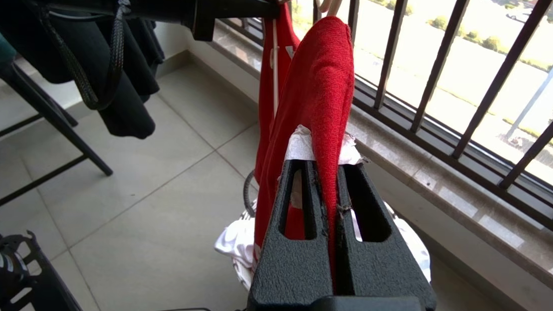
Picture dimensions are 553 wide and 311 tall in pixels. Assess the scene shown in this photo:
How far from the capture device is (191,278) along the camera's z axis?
40.61 inches

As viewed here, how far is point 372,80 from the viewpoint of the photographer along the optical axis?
977 millimetres

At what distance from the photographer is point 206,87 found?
1610 millimetres

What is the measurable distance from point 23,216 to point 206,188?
2.200 feet

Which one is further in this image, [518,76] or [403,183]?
[403,183]

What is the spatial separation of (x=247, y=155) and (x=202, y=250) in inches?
16.14

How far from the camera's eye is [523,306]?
2.620 ft

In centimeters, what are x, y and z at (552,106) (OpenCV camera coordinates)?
(55.5, -9.9, 61.5)

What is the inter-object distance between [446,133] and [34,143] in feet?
5.342

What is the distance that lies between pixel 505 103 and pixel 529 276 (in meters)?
0.406

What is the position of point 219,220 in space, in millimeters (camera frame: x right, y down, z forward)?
(-198, 226, 1150)

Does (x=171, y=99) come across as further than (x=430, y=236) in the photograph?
Yes

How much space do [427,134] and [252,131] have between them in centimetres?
75.0

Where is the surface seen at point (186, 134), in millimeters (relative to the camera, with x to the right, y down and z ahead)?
(-384, -89, 1419)

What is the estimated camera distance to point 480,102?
0.735 m

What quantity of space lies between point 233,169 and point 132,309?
563 millimetres

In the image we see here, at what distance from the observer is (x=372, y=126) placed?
0.964 m

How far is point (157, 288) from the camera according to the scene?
1.021 meters

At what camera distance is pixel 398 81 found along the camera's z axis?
35.27 inches

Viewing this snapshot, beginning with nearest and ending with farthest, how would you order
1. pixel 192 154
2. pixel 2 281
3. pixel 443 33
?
pixel 2 281
pixel 443 33
pixel 192 154

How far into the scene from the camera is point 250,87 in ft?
4.490

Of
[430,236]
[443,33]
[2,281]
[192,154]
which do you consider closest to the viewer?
[2,281]

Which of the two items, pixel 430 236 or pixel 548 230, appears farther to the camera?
pixel 430 236
